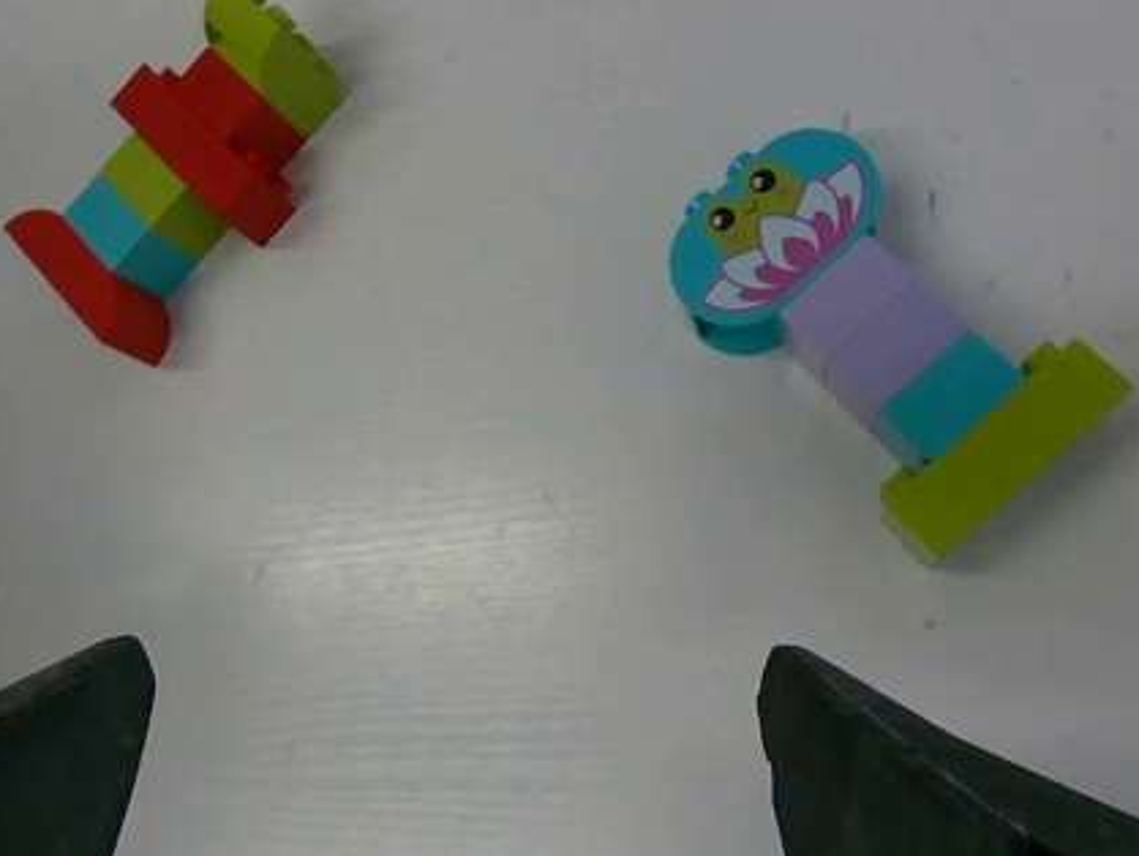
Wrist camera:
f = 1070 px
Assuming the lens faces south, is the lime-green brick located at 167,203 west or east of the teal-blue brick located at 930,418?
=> east
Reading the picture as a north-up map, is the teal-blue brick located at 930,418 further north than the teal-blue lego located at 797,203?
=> no
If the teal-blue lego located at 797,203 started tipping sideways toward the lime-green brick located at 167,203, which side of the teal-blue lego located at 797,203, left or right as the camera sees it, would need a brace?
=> left
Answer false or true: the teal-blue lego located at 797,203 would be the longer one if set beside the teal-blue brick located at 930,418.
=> true
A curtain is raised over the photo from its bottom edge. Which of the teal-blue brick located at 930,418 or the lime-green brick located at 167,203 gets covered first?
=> the teal-blue brick
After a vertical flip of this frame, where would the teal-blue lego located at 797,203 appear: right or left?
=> right
